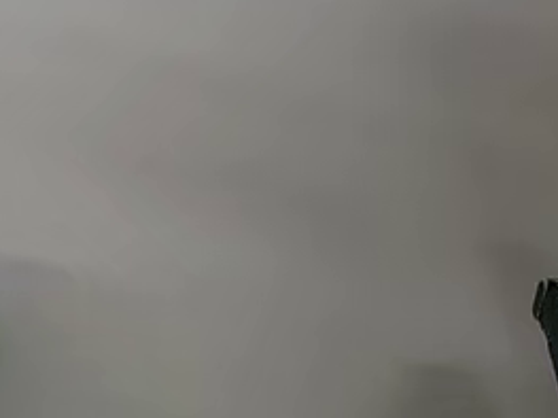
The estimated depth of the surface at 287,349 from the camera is 104 mm.
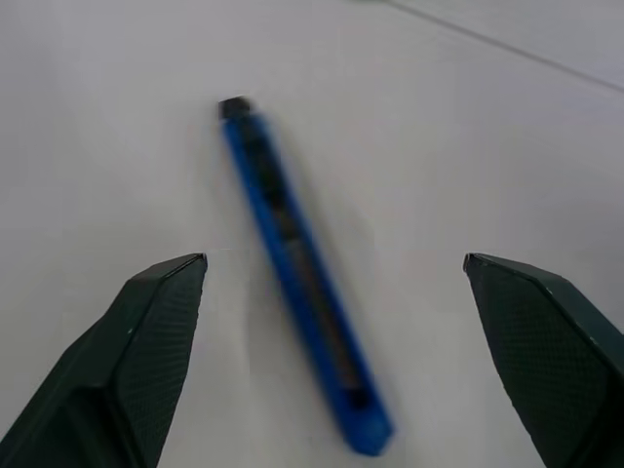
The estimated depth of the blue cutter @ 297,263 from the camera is 131 mm.
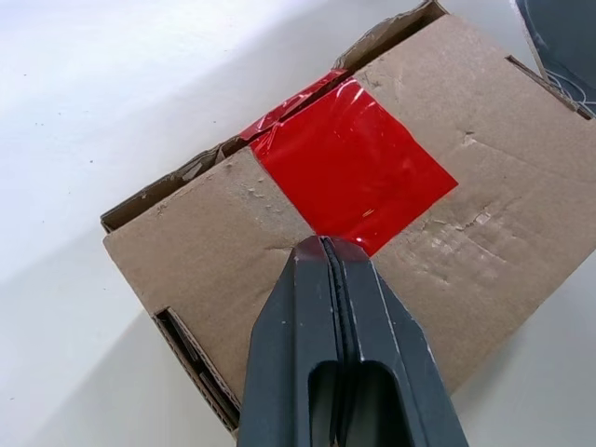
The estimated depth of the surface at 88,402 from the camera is 127 mm.
